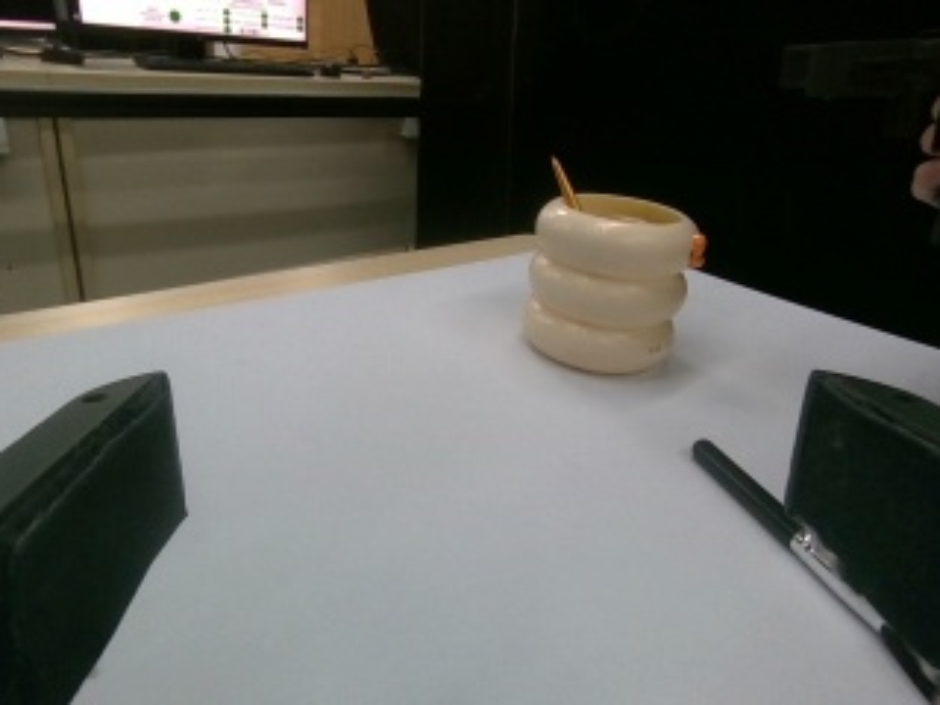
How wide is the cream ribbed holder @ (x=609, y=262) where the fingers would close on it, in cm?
approximately 9.6 cm
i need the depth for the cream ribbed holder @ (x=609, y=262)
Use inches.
approximately 14.8 in
